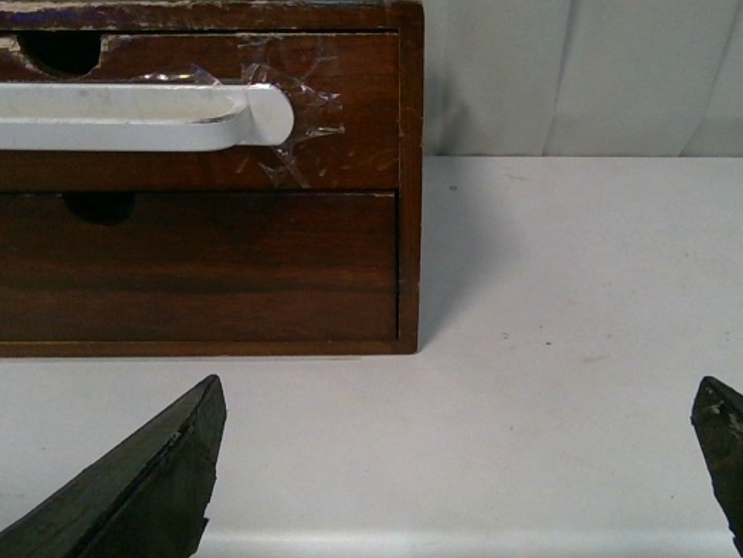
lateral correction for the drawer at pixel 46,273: left
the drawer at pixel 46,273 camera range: 33.5 centimetres
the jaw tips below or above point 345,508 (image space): above
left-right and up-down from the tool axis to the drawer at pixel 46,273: 21.7 centimetres to the left, 10.4 centimetres down
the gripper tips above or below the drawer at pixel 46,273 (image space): below
